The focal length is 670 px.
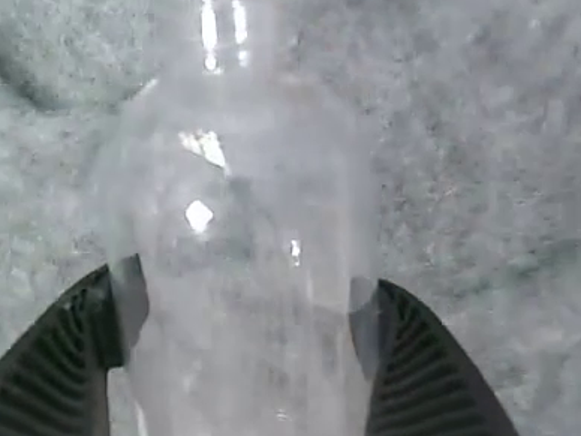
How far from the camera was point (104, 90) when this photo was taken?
0.166 m

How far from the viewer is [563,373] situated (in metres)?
0.207

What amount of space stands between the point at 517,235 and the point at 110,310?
11.9cm

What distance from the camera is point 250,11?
0.161 metres

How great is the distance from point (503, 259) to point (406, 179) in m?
0.038

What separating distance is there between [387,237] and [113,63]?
0.086m

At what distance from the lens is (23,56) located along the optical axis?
16.2cm

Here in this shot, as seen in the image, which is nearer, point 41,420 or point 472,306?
point 41,420

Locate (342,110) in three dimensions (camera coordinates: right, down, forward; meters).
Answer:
(0.013, -0.028, 0.175)

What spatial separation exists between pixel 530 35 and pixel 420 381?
11.0cm

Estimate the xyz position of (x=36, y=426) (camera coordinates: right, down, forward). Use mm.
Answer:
(-34, 28, 91)

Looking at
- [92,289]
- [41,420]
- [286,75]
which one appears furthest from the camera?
[286,75]

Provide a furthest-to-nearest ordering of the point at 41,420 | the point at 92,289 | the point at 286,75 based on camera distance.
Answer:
the point at 286,75, the point at 92,289, the point at 41,420

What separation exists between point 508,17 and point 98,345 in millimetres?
129

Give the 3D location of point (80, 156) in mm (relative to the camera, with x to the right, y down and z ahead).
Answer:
(-54, -16, 170)

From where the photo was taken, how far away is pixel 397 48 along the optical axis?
0.172 meters

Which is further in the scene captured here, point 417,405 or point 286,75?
point 286,75

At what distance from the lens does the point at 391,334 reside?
116 millimetres

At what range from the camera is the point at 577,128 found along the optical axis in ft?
0.604

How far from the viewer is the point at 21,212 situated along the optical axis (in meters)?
0.173

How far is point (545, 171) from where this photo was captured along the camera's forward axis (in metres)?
0.186

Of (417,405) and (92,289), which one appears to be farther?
(92,289)

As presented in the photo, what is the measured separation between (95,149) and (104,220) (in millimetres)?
19
